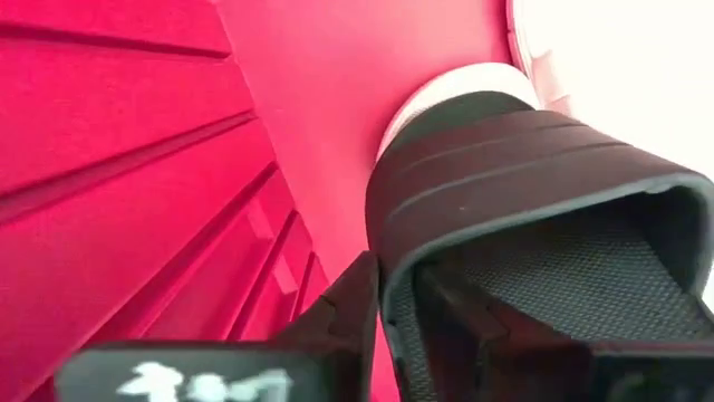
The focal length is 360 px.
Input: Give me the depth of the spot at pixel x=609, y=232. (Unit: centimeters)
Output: The spot at pixel x=609, y=232 sits about 11.8 cm away.
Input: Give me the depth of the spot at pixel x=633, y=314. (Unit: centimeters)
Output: The spot at pixel x=633, y=314 sits about 10.5 cm away.
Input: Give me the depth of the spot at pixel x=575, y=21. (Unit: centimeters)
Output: The spot at pixel x=575, y=21 sits about 17.6 cm away.
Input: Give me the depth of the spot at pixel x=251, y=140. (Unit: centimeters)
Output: The spot at pixel x=251, y=140 sits about 18.1 cm away.
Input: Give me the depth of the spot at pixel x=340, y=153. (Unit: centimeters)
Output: The spot at pixel x=340, y=153 sits about 20.8 cm away.
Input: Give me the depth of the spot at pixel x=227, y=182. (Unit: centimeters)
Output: The spot at pixel x=227, y=182 sits about 14.7 cm away.
